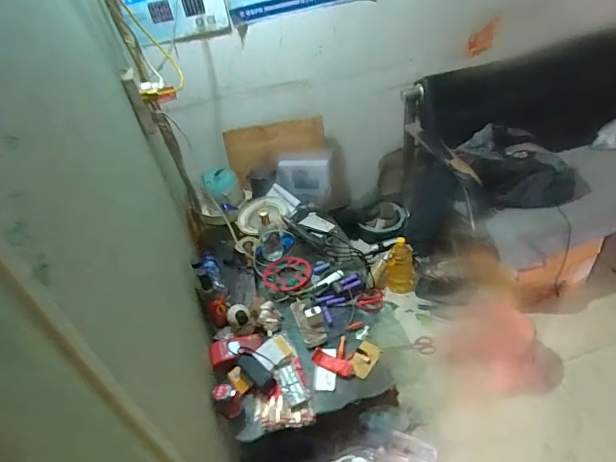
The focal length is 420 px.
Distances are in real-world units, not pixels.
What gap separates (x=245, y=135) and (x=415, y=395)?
126.7 centimetres

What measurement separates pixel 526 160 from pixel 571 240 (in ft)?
1.171

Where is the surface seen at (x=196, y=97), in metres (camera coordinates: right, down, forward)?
(-0.449, -0.538, 1.677)

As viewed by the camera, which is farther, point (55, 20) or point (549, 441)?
point (549, 441)

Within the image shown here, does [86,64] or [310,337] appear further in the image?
[310,337]

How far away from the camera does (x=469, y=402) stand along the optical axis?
1415 mm

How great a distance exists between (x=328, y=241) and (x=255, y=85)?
0.756m

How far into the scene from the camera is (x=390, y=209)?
206.4cm

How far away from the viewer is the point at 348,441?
142.3 centimetres

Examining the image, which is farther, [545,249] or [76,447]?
[545,249]

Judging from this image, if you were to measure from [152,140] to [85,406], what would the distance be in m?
0.865

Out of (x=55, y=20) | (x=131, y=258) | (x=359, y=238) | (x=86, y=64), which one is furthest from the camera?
(x=359, y=238)

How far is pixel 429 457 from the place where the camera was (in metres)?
1.285

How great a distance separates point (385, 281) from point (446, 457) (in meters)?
0.765

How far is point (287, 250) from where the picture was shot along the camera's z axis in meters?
1.660

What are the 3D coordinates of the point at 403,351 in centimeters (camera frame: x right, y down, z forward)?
(36.5, 46.0, 159.4)

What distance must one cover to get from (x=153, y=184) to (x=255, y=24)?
80.3 centimetres

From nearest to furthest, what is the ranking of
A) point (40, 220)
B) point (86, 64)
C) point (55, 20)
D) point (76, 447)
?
point (40, 220)
point (76, 447)
point (55, 20)
point (86, 64)

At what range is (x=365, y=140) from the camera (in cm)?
211.4

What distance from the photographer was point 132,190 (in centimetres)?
113.6

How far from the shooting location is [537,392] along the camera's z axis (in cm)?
142.7

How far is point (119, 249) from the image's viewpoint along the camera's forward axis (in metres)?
1.115

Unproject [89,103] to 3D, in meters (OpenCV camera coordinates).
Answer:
(-0.482, -0.281, 0.920)
